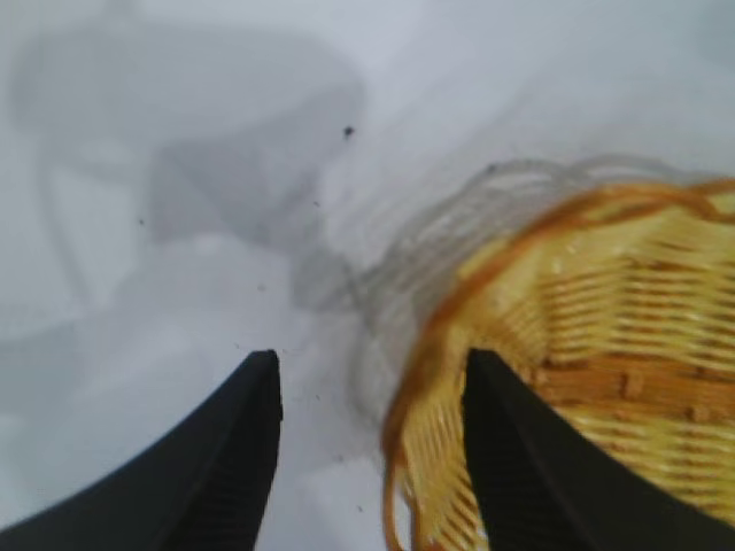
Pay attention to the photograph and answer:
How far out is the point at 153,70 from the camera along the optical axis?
0.511ft

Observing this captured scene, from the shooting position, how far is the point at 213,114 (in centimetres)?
15.9

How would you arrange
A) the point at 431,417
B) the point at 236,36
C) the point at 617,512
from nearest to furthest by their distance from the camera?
the point at 617,512
the point at 236,36
the point at 431,417

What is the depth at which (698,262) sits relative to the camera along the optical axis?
17.0 cm

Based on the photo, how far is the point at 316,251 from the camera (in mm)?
170

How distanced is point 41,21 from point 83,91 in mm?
19

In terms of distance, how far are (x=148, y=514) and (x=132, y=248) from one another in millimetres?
112

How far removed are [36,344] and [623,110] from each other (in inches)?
7.03

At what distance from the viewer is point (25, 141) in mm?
156

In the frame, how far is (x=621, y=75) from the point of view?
0.169 meters

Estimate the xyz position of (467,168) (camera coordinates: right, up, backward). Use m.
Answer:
(0.027, 0.026, -0.170)

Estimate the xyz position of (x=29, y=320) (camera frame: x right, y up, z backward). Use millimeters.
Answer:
(-96, -17, -166)

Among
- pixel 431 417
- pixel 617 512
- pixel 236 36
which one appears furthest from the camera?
pixel 431 417

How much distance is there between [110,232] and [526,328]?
0.393 ft

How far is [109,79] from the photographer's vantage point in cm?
15.5

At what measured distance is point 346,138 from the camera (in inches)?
6.47

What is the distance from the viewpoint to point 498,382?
106 millimetres

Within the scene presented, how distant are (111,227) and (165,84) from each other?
0.041 m

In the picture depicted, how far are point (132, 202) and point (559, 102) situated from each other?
0.122 metres

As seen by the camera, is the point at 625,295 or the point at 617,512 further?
the point at 625,295

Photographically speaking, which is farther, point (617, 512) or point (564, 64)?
point (564, 64)

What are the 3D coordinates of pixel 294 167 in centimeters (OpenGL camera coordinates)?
(-2.2, 2.6, -16.5)

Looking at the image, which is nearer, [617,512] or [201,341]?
[617,512]
